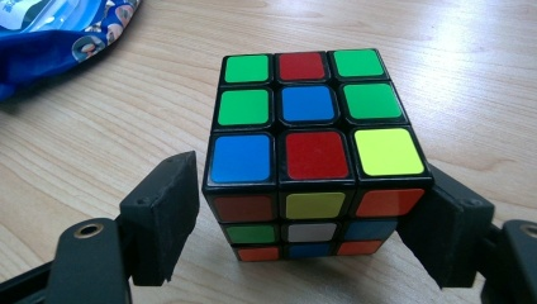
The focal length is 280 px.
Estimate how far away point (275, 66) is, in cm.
8.4
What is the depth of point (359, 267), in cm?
10.6
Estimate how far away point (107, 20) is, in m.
0.197
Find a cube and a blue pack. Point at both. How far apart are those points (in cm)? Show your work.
Cube: pixel (310, 108), depth ≈ 7.3 cm
Blue pack: pixel (57, 32), depth ≈ 16.9 cm
Difference in the image plane ≈ 15.5 cm
Depth difference = 16.9 − 7.3 = 9.6 cm
Distance = √(difference in the image plane² + depth difference²) = √(15.5² + 9.6²) = 18.2 cm
